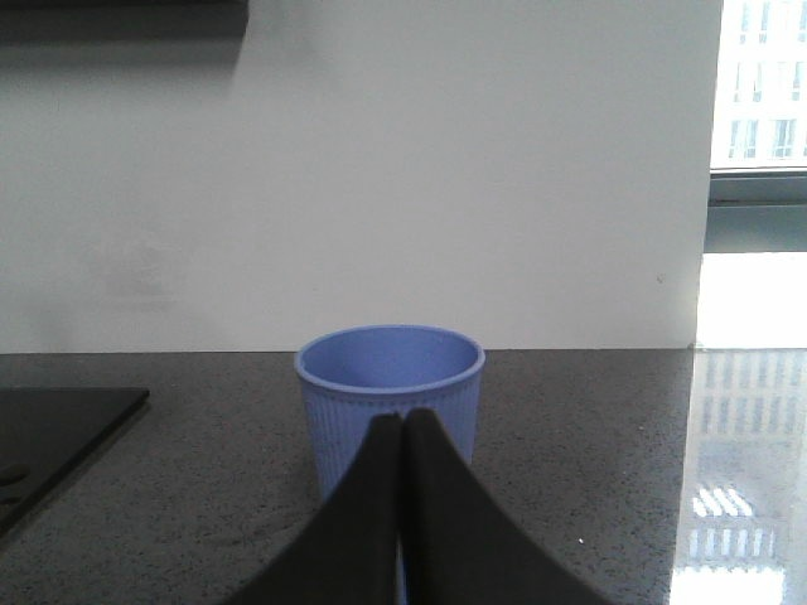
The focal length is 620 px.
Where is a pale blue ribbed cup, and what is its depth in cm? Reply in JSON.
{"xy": [362, 372], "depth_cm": 31.1}
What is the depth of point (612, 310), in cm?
57.0
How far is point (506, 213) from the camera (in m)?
0.555
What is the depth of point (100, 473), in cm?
38.8
